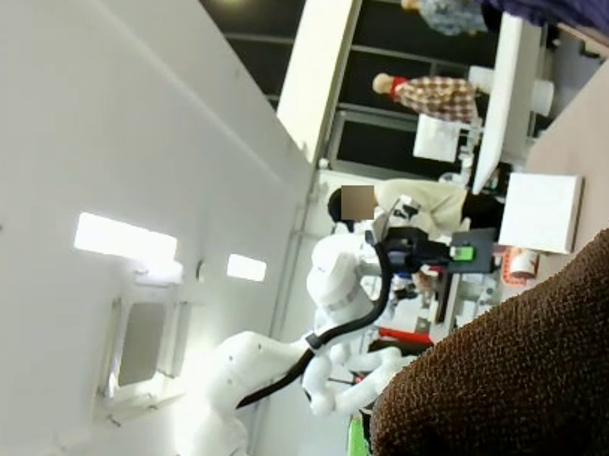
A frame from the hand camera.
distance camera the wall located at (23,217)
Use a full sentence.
Looking through the camera, the wall located at (23,217) is about 2084 mm away.

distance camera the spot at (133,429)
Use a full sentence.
Looking through the camera, the spot at (133,429) is about 3192 mm away.

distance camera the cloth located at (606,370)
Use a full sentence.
Looking through the camera, the cloth located at (606,370) is about 103 mm away.

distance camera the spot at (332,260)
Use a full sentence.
Looking through the camera, the spot at (332,260) is about 1038 mm away.

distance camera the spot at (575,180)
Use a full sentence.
Looking through the camera, the spot at (575,180) is about 677 mm away.

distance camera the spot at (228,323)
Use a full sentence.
Looking through the camera, the spot at (228,323) is about 4567 mm away.

